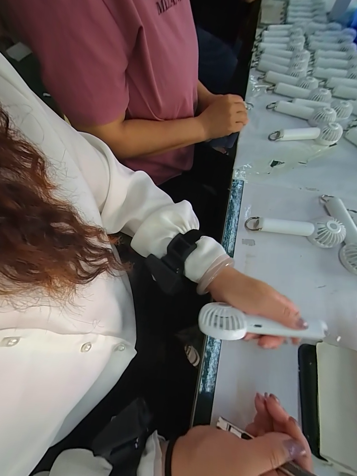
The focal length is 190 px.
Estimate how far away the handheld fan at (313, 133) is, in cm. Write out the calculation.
Endpoints: (268, 139), (342, 129)
Physical size ≈ 17.8 cm
Apparent size = √((342 - 268)² + (139 - 129)²) = 75 px
Distance from the camera = focal length · physical size / apparent size = 190 · 17.8 / 75 = 45.1 cm
